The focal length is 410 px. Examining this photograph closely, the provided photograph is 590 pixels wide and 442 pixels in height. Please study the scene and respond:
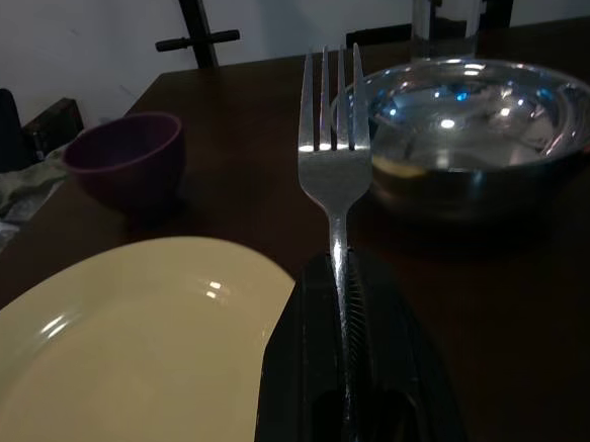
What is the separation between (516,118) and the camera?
0.929ft

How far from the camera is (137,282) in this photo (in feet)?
0.84

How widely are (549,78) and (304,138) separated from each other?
222 millimetres

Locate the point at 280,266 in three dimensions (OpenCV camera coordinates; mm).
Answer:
(-9, 28, 259)

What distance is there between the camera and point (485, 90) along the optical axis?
11.56 inches

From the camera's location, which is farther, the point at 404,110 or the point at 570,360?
the point at 404,110

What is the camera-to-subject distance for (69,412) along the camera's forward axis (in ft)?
0.67

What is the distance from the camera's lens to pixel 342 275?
0.322 ft

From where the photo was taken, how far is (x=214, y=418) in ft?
0.62

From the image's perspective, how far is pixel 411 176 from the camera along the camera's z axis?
8.55 inches

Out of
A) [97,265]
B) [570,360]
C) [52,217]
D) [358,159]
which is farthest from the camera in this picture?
[52,217]

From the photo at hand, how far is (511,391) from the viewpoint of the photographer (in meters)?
0.18

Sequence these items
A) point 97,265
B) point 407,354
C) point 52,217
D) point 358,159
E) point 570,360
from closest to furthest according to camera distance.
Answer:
point 407,354 < point 358,159 < point 570,360 < point 97,265 < point 52,217

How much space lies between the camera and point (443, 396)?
0.07m

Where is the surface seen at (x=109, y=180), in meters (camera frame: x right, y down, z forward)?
(-0.124, -0.027, 0.275)

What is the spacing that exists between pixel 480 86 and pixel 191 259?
0.766ft

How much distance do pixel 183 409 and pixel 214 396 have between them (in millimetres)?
15

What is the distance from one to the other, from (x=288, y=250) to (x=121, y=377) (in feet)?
0.39

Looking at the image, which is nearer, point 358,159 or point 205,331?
point 358,159

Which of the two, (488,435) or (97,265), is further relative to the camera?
(97,265)

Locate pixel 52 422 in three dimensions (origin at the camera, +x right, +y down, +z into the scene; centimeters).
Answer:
(-11.7, 9.7, 20.1)

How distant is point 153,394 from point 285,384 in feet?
0.53

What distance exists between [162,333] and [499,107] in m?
0.27
